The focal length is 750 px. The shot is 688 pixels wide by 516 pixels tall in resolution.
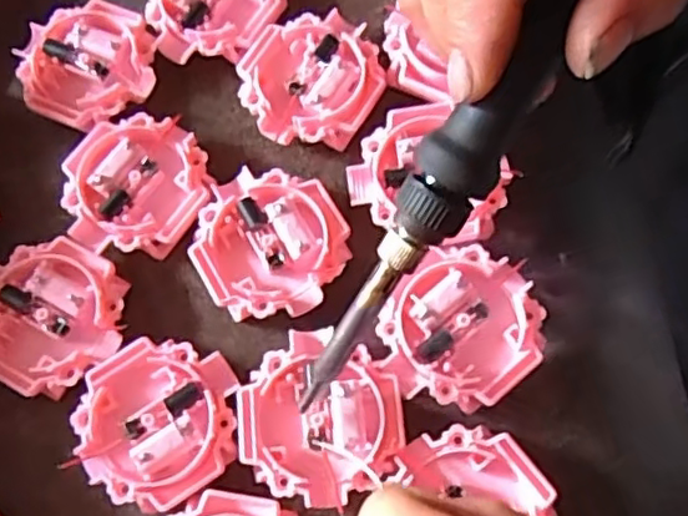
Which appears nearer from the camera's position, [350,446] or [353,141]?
[350,446]

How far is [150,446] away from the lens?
0.239m

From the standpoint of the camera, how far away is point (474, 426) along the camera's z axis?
0.247 meters

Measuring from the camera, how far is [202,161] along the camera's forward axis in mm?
273

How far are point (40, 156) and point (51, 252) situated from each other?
50 mm

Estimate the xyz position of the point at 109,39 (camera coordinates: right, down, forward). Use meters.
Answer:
(-0.091, -0.085, 0.288)

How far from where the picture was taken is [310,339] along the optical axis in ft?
0.836

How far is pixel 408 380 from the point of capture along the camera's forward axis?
0.817 feet

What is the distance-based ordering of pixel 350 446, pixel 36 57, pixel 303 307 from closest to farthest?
pixel 350 446 → pixel 303 307 → pixel 36 57

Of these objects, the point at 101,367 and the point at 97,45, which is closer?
the point at 101,367

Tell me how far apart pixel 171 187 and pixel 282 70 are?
6.3 centimetres

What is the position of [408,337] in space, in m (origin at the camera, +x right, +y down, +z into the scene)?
(0.021, 0.026, 0.249)

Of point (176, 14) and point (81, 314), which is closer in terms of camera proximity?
point (81, 314)

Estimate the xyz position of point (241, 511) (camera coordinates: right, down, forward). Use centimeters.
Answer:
(-3.2, 8.0, 23.5)

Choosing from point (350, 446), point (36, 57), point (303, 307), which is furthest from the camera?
point (36, 57)

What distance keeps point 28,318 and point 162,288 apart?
0.047 meters

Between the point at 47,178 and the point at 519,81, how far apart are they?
0.187m

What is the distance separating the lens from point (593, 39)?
0.571 ft

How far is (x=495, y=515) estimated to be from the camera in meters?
0.193

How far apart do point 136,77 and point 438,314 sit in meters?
0.147

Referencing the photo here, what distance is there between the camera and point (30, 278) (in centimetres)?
25.7

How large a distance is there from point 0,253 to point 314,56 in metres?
0.138

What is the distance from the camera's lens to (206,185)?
0.271 metres
